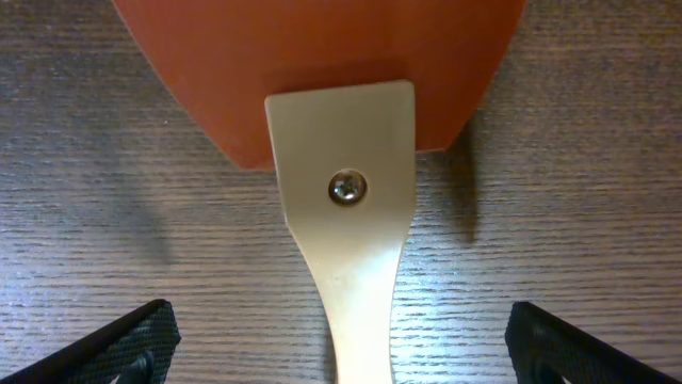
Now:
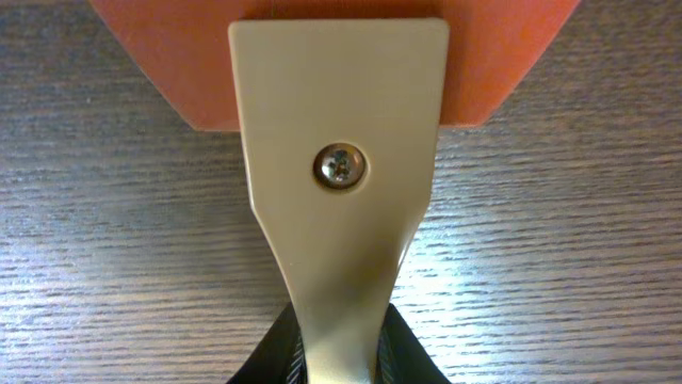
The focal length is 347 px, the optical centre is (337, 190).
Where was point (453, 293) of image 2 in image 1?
[438, 290]
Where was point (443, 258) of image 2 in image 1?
[430, 260]
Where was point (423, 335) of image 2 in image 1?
[412, 326]
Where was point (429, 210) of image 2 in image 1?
[419, 220]
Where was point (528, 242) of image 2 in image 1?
[497, 249]
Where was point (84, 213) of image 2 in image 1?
[147, 209]
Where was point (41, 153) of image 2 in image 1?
[121, 159]
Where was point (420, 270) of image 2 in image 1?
[411, 269]
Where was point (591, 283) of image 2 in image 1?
[550, 286]
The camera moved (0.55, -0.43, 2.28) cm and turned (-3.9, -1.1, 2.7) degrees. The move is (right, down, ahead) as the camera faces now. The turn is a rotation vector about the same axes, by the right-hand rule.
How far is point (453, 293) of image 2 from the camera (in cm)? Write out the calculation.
Match in image 1: (438, 290)
Lens distortion: small
Without the rotation = (438, 290) rotated by (3.9, 1.1, -2.7) degrees = (448, 260)
Parallax in y = 260 − 293 = -33 px
Pixels from centre = 260 − 190 = 70 px
Depth = (focal length × move down − pixels from centre × move ahead) ÷ parallax = (347 × (-0.43) − 70 × 2.28) ÷ (-33) = (-149.21 − 159.6) ÷ (-33) = -308.81 ÷ (-33) = 9.4 cm
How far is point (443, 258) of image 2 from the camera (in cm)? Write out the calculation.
Match in image 1: (430, 260)
Lens distortion: small
Without the rotation = (430, 260) rotated by (3.9, 1.1, -2.7) degrees = (439, 231)
Parallax in y = 231 − 258 = -27 px
Pixels from centre = 231 − 190 = 41 px
Depth = (focal length × move down − pixels from centre × move ahead) ÷ parallax = (347 × (-0.43) − 41 × 2.28) ÷ (-27) = (-149.21 − 93.48) ÷ (-27) = -242.69 ÷ (-27) = 9.0 cm
